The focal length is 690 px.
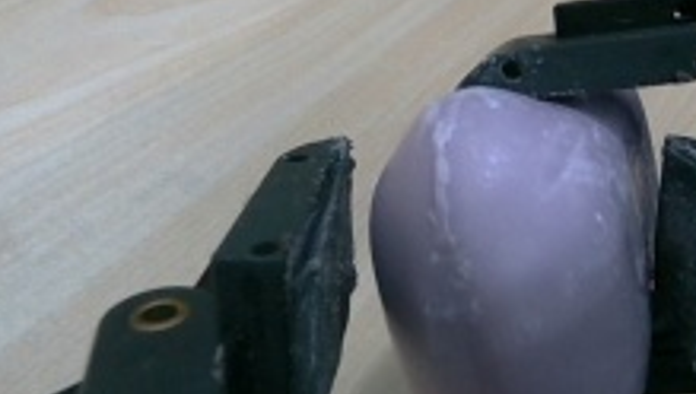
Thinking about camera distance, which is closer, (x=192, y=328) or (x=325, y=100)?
(x=192, y=328)

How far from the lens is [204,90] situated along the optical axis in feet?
0.739

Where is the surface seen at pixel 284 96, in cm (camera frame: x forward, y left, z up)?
(23.7, 2.1, 3.4)

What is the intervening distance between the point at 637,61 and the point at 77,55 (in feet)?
0.560

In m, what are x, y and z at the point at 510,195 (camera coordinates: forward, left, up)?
(0.077, -0.019, 0.000)

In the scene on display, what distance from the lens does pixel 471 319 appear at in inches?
3.00

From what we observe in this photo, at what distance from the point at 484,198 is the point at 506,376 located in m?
0.020

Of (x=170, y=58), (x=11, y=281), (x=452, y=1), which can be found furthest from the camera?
(x=452, y=1)

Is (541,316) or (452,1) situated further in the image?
(452,1)

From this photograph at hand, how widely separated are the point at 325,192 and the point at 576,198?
3.2 centimetres

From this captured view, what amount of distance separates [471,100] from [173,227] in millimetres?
132

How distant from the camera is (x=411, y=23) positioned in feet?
0.930

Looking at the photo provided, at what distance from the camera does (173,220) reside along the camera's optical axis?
20.0 centimetres

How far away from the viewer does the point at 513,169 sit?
0.078 meters

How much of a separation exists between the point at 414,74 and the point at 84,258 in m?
0.139

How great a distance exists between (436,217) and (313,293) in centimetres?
1.7

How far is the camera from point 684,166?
87 mm

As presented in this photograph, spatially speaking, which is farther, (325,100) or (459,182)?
(325,100)

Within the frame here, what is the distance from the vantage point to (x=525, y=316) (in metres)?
0.077

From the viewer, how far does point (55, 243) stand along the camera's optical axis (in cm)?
18.6

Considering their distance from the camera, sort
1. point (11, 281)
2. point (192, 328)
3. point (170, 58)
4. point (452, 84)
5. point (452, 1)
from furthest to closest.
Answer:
1. point (452, 1)
2. point (452, 84)
3. point (170, 58)
4. point (11, 281)
5. point (192, 328)

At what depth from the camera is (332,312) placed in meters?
0.091

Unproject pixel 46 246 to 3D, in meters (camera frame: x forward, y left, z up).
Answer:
(0.184, 0.073, -0.012)
